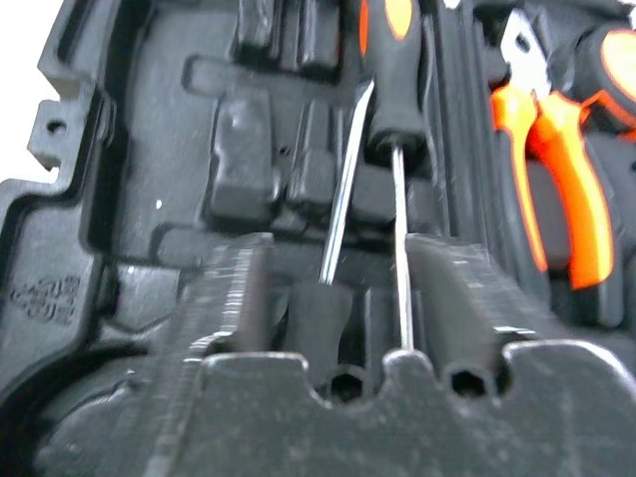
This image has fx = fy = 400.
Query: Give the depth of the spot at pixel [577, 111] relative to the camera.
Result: I'd estimate 17 cm.
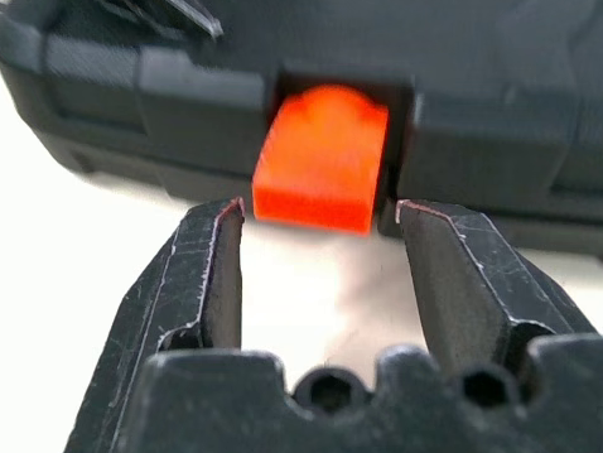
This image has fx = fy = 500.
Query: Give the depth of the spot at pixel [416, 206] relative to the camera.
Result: I'd estimate 11 cm.
